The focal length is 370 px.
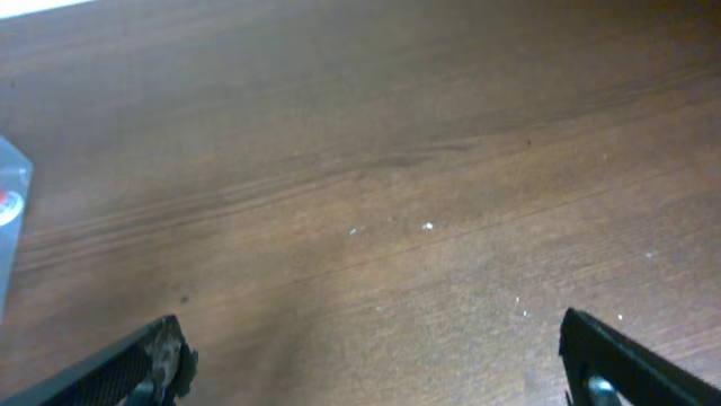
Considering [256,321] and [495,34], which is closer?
[256,321]

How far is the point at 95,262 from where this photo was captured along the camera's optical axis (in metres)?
0.27

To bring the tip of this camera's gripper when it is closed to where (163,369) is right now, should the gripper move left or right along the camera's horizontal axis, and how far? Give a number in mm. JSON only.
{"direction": "left", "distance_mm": 45}

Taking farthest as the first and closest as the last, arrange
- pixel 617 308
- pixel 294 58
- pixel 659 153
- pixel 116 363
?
pixel 294 58, pixel 659 153, pixel 617 308, pixel 116 363

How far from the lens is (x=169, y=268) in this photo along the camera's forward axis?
268 millimetres

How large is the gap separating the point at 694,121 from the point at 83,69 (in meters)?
0.62

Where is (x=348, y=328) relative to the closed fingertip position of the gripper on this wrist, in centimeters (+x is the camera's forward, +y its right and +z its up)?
(14.2, -0.5, -4.7)

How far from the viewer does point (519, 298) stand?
24.1 cm

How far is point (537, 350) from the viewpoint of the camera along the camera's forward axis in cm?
22.3

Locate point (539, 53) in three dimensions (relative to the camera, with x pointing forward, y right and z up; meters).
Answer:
(0.379, 0.190, 0.155)

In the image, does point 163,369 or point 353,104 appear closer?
point 163,369

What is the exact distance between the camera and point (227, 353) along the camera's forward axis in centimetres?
23.3

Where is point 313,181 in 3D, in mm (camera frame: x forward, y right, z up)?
(304, -36, 17)

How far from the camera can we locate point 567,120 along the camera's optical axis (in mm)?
326

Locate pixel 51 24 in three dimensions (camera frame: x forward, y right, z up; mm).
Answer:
(470, -397, 230)

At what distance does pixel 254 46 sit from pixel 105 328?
0.32 m

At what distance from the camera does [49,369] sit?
0.765 feet

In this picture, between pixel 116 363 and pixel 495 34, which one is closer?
pixel 116 363

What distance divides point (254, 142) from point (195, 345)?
0.578ft

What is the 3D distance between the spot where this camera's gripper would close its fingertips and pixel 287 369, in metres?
0.15

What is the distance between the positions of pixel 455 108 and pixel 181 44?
32.5 cm

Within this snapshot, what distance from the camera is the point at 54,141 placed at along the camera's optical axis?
0.35m

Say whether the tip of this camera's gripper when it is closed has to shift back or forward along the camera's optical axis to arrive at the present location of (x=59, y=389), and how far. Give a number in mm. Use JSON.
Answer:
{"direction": "back", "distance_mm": 35}

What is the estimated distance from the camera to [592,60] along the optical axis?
370 millimetres

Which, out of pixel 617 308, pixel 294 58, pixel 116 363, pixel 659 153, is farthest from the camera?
pixel 294 58

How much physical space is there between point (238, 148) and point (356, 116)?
0.11 meters

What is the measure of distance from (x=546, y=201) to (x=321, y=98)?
8.74 inches
